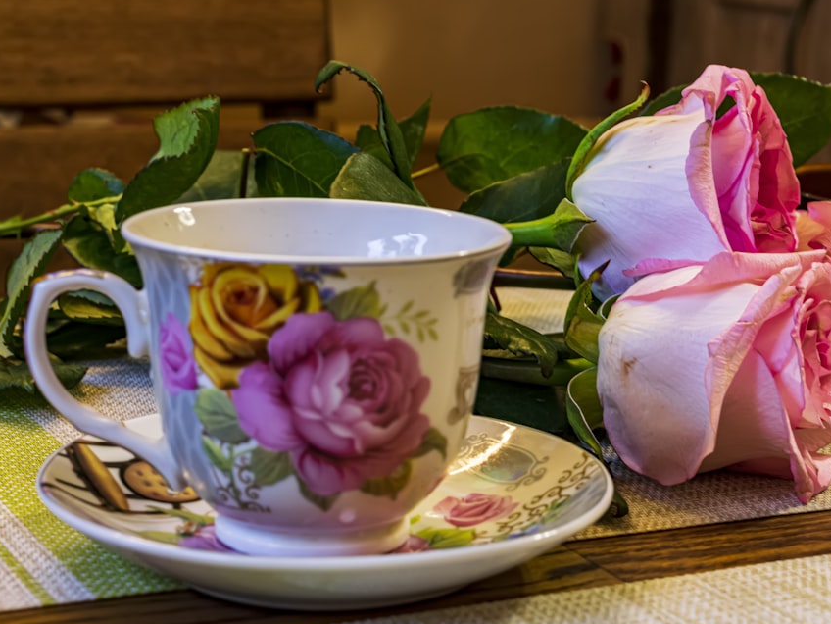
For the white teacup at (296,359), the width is 10 centimeters.
